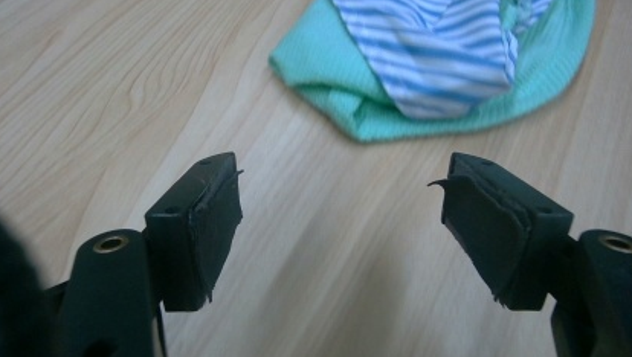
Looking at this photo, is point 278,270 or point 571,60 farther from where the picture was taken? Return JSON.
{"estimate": "point 571,60"}
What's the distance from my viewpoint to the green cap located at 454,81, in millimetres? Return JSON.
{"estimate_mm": 143}
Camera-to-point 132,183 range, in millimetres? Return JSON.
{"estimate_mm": 148}
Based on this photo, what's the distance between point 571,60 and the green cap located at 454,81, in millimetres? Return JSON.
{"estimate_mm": 77}
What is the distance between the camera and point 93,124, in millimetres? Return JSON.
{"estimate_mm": 164}
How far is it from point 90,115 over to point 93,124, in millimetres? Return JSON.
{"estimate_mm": 7}
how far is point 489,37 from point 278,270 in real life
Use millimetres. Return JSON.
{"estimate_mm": 137}
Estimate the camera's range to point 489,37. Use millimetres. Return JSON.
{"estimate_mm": 148}
